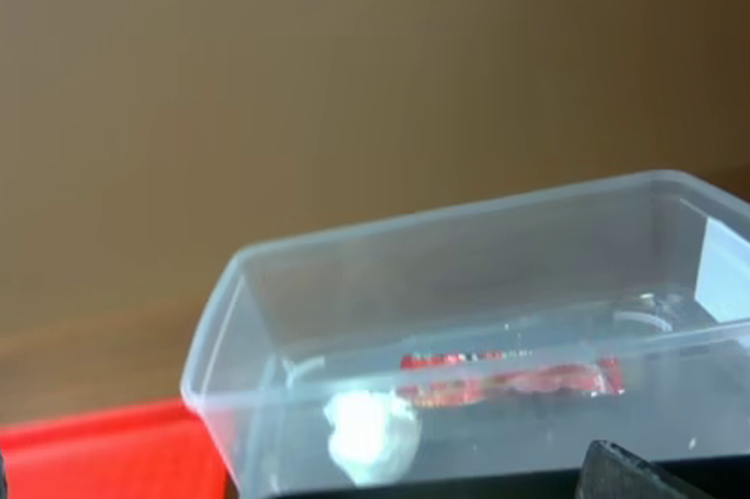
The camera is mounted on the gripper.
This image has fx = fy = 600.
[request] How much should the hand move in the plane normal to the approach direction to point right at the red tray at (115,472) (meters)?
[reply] left 0.124 meters, down 0.242 meters
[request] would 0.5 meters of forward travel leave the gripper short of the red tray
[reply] no
